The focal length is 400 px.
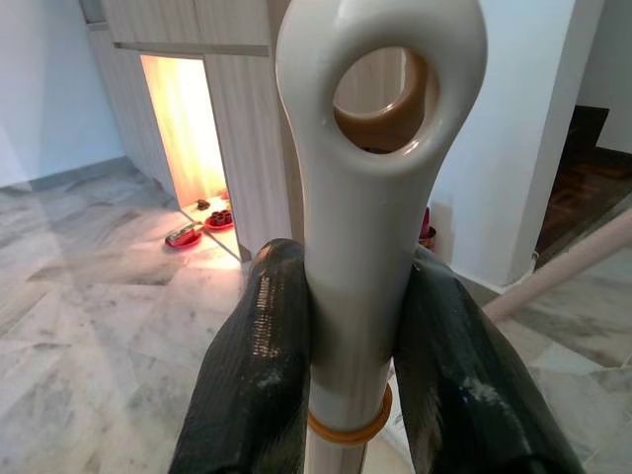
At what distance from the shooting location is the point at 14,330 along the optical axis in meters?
1.270

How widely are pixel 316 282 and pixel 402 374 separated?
0.95 inches

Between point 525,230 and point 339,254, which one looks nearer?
point 339,254

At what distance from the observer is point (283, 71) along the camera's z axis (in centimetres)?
6.2

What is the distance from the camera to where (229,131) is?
47.15 inches

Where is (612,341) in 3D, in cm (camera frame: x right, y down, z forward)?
(78.4, 28.3, 108.4)

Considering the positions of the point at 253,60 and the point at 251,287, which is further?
the point at 253,60

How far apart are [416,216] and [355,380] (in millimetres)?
42

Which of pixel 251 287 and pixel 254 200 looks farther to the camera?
pixel 254 200

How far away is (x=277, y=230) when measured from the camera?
118.4cm

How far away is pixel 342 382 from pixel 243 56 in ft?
3.364

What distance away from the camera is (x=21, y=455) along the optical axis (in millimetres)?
914

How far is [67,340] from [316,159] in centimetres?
142.3

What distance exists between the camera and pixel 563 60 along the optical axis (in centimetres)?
85.1

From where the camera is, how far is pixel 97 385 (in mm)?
1063

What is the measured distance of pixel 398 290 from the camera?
7.5 cm

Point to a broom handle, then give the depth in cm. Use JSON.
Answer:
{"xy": [374, 178], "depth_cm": 6.1}

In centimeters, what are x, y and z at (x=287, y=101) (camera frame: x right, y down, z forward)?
(-0.5, -2.1, 6.3)
